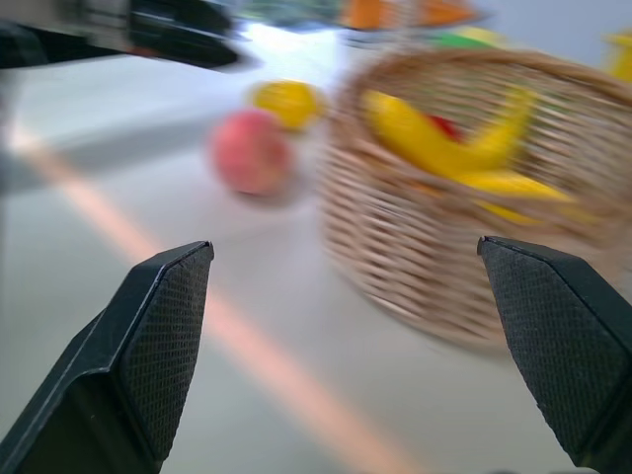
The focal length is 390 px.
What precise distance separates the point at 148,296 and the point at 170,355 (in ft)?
0.04

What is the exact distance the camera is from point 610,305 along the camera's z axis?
6.4 centimetres

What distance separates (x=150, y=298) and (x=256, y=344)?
154mm

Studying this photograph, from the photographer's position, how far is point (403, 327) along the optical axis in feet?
0.72

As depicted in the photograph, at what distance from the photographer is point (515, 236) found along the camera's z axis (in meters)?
0.16

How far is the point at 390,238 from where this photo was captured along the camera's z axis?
7.91 inches

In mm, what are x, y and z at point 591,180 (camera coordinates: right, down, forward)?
(193, -38, 267)

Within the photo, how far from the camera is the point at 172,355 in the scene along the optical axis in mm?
72

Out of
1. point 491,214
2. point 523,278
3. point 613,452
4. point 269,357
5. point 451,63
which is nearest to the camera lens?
point 613,452

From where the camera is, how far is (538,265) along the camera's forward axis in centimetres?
7.8

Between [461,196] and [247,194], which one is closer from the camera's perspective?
[461,196]

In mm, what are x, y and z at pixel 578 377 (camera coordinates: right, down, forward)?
(45, 24, 65)

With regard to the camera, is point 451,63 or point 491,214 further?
point 451,63

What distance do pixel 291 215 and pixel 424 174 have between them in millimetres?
145

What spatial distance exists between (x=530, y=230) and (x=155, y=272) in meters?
0.14

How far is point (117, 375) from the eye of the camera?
0.06 meters

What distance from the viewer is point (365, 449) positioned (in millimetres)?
173

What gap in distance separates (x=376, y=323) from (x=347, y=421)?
0.188 ft

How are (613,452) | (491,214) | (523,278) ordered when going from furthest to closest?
1. (491,214)
2. (523,278)
3. (613,452)

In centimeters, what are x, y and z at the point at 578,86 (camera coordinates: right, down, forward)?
(18.4, -10.3, 26.7)

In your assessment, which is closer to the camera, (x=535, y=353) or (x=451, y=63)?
(x=535, y=353)

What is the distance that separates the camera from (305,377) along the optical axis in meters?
0.20

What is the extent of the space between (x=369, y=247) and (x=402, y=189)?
0.160 ft
